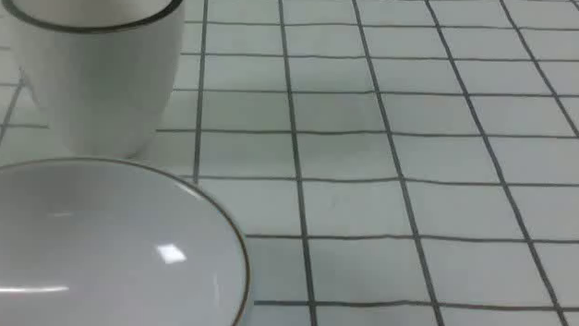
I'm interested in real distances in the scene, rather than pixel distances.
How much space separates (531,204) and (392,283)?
88mm

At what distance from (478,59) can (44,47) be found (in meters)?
0.26

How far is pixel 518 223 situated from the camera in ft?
1.24

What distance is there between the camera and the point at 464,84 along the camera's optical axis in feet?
1.56

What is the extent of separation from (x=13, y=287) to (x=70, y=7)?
5.48 inches

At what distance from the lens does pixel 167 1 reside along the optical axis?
373 millimetres

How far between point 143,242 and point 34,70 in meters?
0.09

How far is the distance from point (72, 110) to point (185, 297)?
10.6cm

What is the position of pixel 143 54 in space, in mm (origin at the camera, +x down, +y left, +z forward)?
(-46, 61, 352)

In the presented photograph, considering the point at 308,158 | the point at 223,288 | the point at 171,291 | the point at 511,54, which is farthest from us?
the point at 511,54

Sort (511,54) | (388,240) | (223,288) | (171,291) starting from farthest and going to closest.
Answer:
(511,54), (388,240), (171,291), (223,288)

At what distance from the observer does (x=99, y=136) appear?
37.8cm

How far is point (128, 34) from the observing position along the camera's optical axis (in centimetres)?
34.1

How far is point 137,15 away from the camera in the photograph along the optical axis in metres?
0.39

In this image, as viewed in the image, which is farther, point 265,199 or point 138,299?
point 265,199

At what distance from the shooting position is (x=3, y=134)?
0.41 meters

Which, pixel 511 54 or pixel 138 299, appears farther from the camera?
pixel 511 54

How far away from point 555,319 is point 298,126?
162 mm

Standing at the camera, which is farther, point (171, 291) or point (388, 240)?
point (388, 240)

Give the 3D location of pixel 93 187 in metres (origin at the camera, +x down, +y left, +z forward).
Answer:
(0.010, 0.076, 0.324)

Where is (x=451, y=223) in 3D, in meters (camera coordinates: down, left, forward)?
(0.027, -0.072, 0.373)

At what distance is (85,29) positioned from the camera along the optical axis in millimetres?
338

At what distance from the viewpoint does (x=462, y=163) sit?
0.41m
